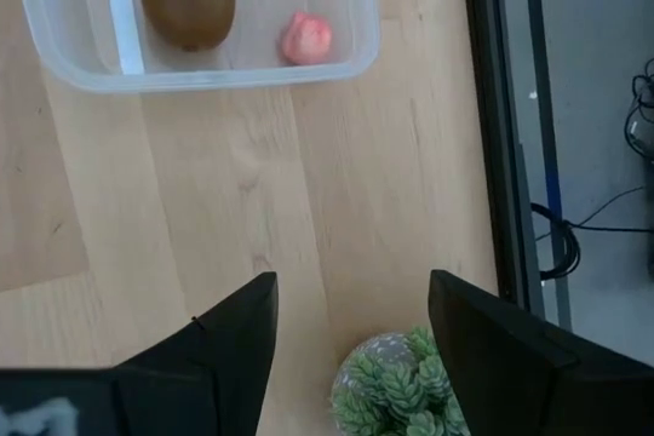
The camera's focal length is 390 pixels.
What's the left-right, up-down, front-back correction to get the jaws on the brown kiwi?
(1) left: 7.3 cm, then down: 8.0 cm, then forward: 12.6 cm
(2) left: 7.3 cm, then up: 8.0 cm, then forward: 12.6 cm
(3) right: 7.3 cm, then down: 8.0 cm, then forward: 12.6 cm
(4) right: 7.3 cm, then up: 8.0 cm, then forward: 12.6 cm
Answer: 2
